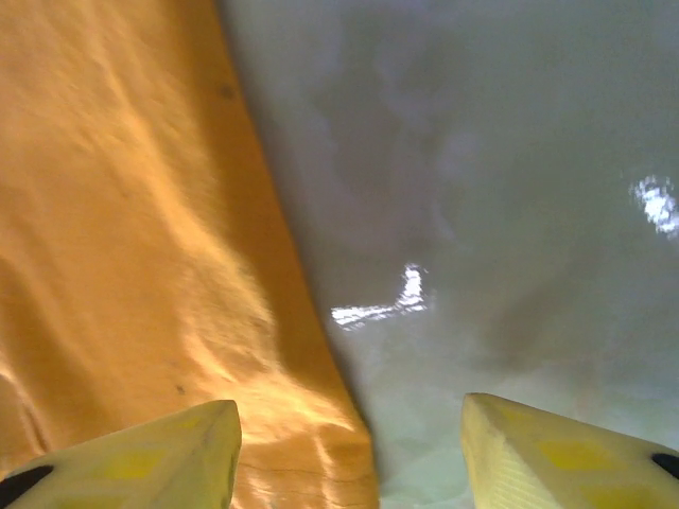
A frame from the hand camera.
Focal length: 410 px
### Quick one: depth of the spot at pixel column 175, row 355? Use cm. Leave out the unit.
13.6

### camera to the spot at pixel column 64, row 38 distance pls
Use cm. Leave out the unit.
10.3

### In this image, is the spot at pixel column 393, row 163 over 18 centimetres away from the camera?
No

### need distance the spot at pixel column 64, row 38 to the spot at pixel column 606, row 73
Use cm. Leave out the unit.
12.3

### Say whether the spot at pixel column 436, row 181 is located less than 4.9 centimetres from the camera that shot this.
No

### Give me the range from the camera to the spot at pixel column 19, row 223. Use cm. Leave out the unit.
13.4

